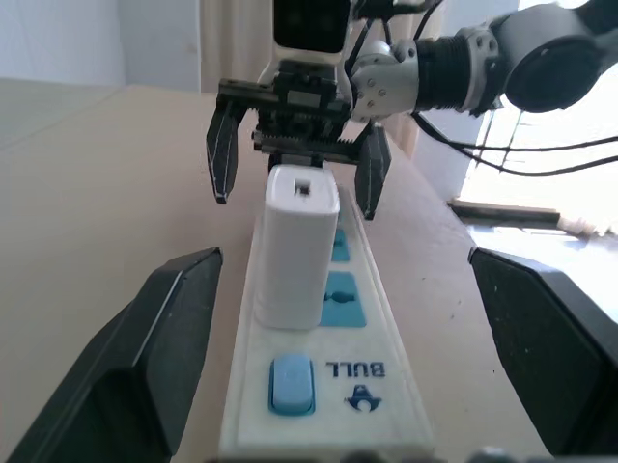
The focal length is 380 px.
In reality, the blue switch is 0.5 inches wide.
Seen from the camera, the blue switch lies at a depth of 4.1 inches.
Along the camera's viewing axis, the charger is 4.6 inches out.
